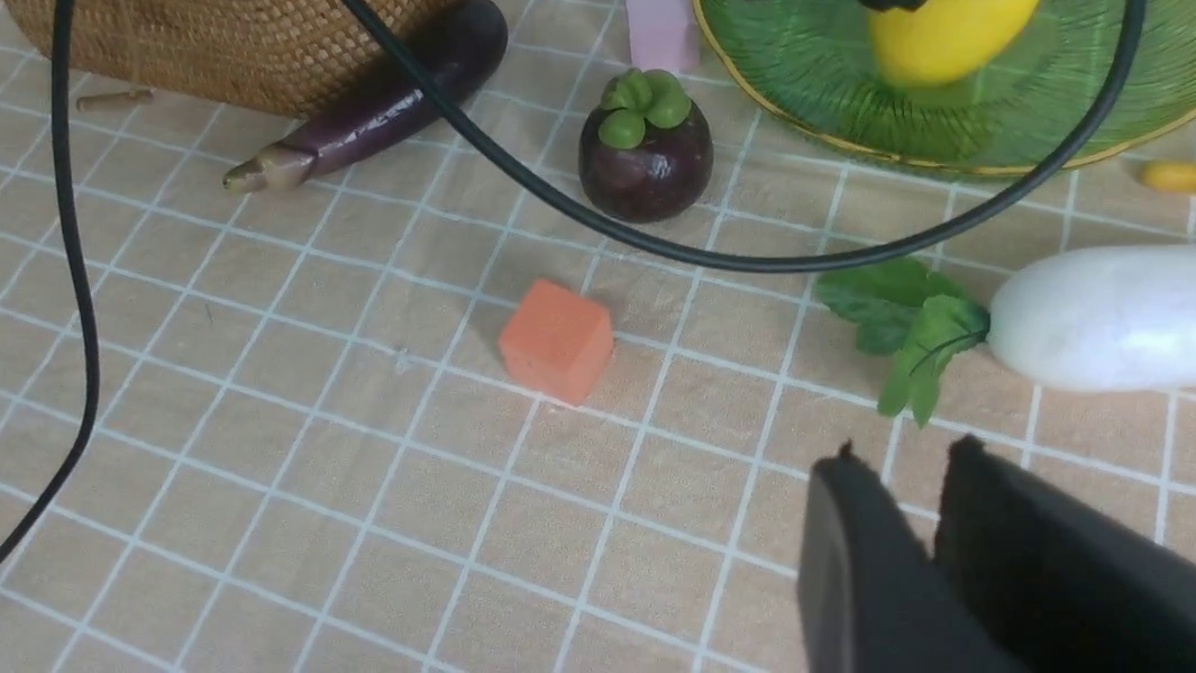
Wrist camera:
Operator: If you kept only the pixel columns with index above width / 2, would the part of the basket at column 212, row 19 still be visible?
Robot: No.
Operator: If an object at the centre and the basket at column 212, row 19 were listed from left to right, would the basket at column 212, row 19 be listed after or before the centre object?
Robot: Before.
